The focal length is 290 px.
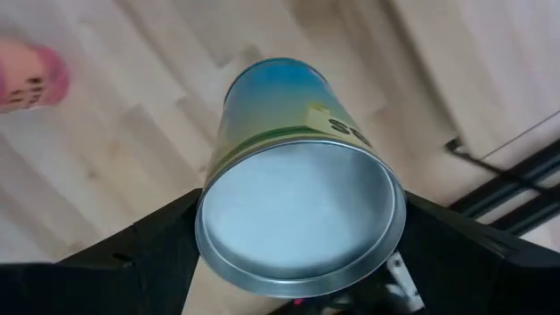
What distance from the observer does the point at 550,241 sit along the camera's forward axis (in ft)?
1.16

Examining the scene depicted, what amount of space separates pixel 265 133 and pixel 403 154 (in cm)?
28.3

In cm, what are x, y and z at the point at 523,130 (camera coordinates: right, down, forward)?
(23.6, -2.6, 28.3)

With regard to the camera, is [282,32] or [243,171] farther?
[282,32]

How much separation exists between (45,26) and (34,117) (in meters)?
0.09

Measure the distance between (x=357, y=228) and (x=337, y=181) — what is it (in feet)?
0.07

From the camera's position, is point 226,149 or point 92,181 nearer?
point 226,149

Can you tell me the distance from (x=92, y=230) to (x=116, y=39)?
8.52 inches

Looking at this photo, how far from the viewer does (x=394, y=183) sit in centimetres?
9.1

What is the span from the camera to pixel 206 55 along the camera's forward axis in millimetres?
290

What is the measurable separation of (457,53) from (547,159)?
0.17m

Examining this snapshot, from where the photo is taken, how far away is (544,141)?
30.9 cm

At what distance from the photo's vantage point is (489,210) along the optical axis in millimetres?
336

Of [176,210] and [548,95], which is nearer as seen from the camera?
[176,210]

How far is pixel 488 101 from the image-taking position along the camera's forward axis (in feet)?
0.89

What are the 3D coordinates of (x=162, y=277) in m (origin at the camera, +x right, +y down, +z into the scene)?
(-0.029, 0.030, 0.073)

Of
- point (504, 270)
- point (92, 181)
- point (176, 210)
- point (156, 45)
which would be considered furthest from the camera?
point (92, 181)

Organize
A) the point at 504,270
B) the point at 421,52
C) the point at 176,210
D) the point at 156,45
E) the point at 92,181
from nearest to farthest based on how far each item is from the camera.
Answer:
1. the point at 504,270
2. the point at 176,210
3. the point at 421,52
4. the point at 156,45
5. the point at 92,181

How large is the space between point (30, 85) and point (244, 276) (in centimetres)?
24.7

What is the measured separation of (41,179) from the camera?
0.32 metres

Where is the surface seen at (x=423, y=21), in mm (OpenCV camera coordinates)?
(124, -117, 251)

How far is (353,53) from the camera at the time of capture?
297 mm

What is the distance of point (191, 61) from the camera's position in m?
0.29
